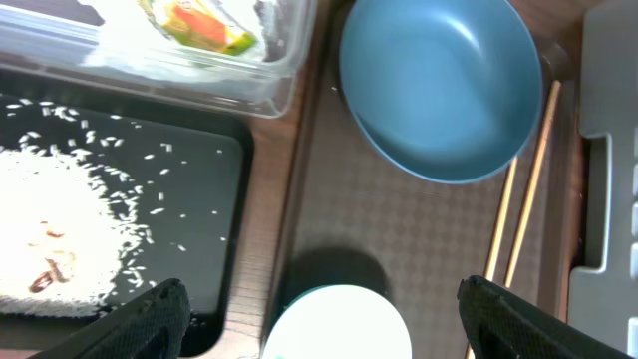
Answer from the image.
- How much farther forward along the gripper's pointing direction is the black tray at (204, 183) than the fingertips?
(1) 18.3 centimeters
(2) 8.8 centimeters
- 1
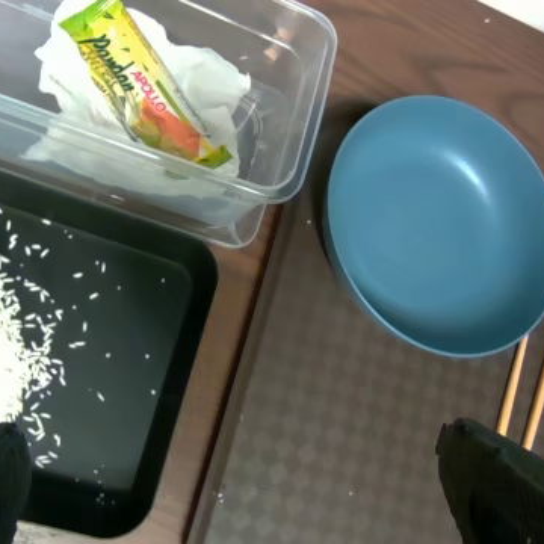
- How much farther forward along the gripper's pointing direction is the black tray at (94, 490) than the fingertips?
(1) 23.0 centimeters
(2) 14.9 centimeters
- 2
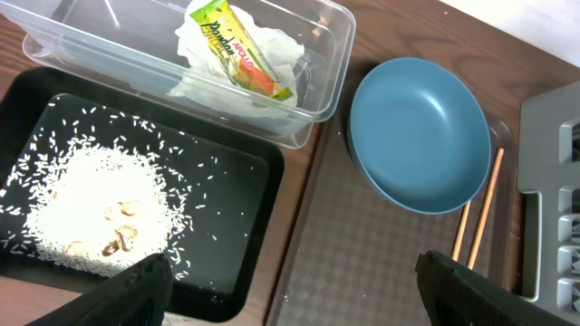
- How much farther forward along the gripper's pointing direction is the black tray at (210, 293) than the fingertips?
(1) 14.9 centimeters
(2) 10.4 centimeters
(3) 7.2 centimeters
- 1
